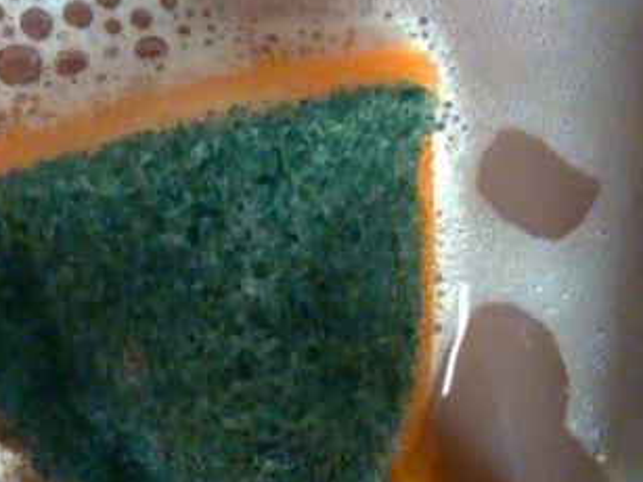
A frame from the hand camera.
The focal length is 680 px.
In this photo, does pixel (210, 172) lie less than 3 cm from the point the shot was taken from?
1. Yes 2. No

2.

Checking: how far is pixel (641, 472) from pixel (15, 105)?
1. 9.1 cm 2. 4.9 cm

1.

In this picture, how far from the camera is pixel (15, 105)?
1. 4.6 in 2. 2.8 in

2.

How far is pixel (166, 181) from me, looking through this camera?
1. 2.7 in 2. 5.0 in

1.

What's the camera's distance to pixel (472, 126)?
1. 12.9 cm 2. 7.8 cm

2.

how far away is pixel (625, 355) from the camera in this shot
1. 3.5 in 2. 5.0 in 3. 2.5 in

1.

